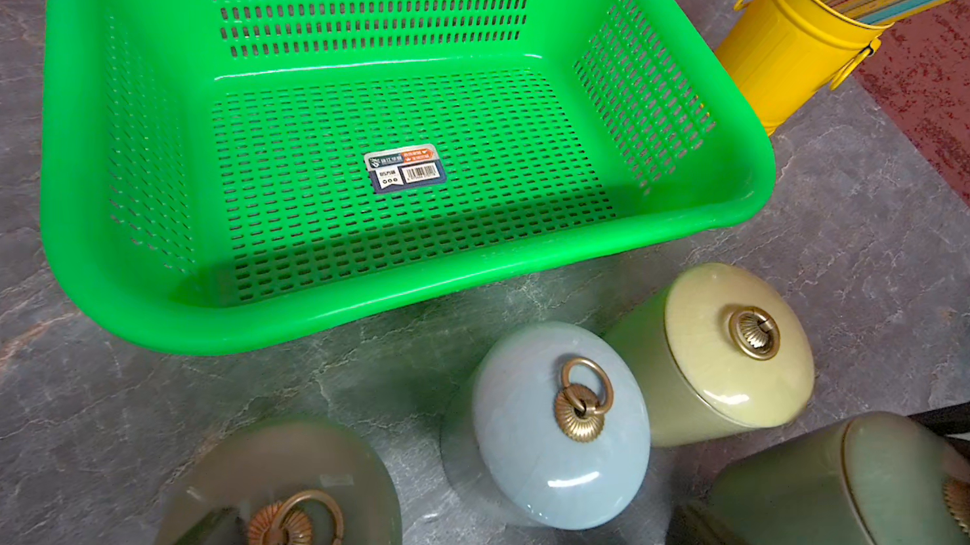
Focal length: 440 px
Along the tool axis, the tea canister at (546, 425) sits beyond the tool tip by 69 mm.
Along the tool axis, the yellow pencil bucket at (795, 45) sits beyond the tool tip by 334 mm.
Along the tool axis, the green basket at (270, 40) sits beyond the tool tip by 296 mm.
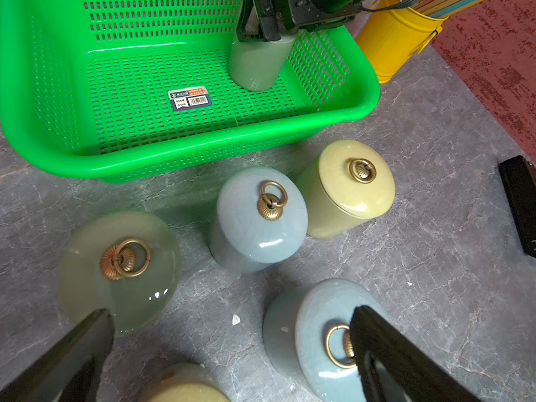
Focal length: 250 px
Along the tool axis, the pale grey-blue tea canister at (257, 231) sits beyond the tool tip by 93 mm.
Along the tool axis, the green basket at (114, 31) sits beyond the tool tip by 327 mm.
